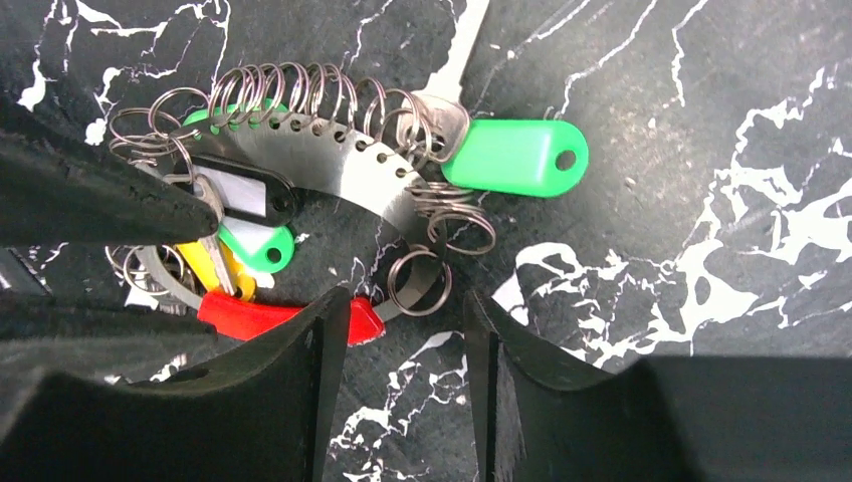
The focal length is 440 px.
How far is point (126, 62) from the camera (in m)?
0.172
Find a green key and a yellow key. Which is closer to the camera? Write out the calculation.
Green key: at (521, 158), depth ≈ 12.6 cm
Yellow key: at (208, 276), depth ≈ 18.0 cm
Compare the depths: 12.6 < 18.0
Answer: green key
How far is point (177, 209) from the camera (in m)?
0.112
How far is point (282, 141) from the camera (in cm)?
15.2
